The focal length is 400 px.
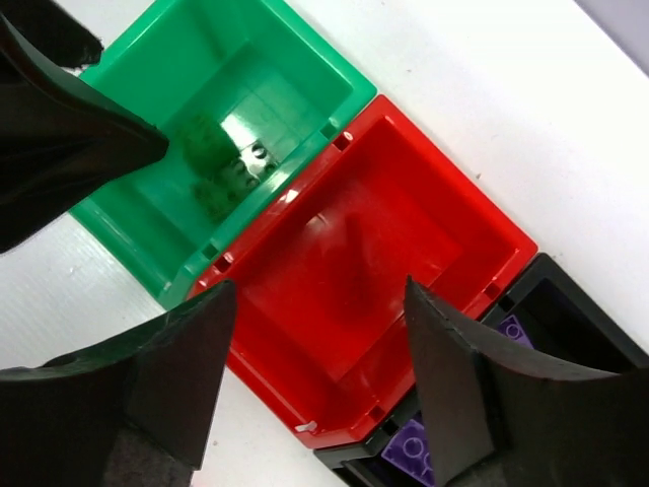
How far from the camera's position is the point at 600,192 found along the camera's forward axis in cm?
29.2

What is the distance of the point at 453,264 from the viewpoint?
28.0 centimetres

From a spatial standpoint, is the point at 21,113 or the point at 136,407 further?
the point at 21,113

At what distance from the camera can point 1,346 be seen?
0.920ft

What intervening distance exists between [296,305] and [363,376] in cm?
6.8

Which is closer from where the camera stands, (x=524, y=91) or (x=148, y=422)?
(x=148, y=422)

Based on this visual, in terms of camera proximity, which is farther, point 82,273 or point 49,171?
point 82,273

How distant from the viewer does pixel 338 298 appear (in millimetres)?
283

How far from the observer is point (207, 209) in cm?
27.6

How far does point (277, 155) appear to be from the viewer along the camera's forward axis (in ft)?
0.934

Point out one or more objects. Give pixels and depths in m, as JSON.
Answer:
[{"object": "black bin", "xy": [568, 304], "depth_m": 0.217}, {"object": "red bin", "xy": [446, 193], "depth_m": 0.223}, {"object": "green bin", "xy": [335, 76], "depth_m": 0.215}, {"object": "purple lego", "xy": [414, 454], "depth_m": 0.261}]

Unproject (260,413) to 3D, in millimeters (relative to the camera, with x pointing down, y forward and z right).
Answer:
(123, 283, -52)

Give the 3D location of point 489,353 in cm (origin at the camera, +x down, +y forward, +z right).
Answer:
(2.3, 8.1, 3.2)

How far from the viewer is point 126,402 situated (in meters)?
0.074

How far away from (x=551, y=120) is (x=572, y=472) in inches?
11.82

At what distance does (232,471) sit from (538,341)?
23.7 centimetres

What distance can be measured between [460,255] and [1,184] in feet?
0.822

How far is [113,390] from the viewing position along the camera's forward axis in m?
0.070
